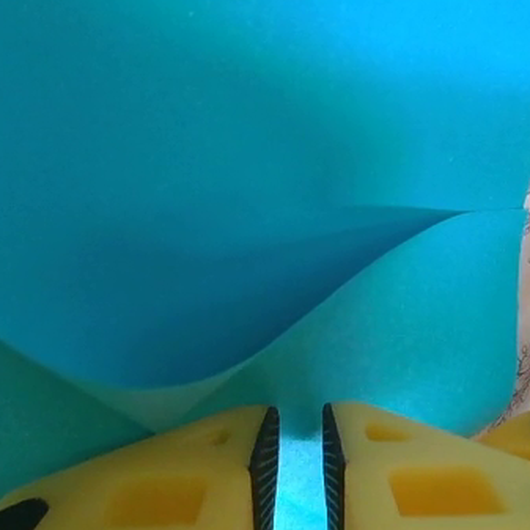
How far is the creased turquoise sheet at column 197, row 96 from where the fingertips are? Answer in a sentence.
Measured at the fingertips, my distance to the creased turquoise sheet at column 197, row 96 is 55 mm.
